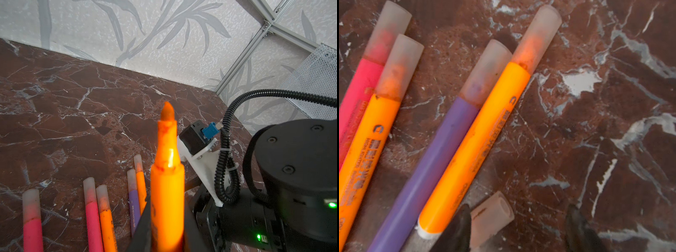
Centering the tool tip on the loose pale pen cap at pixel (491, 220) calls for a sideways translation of 1.3 centimetres left.
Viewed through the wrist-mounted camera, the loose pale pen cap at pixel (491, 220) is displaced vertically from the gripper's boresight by 2.2 centimetres down.
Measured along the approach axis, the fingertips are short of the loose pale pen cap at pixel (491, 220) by 1.2 centimetres.
